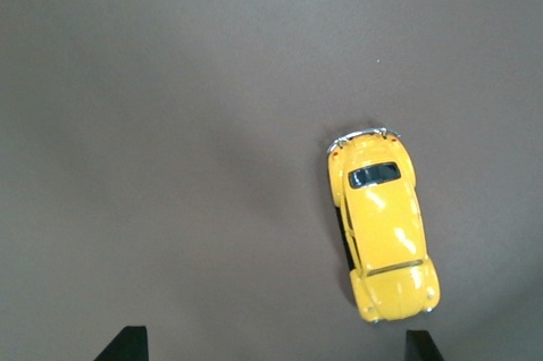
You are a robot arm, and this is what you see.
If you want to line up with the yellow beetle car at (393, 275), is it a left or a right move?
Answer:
right
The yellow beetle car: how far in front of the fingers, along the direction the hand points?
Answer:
7.2 cm
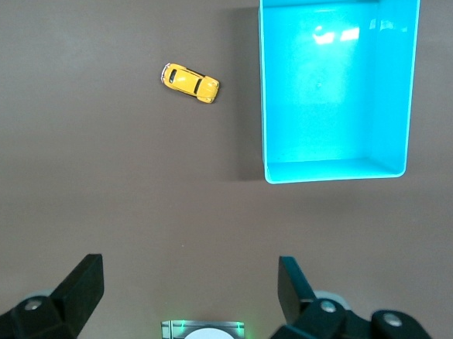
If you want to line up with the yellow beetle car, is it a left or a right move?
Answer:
left
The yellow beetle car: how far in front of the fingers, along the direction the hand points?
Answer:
41.2 cm
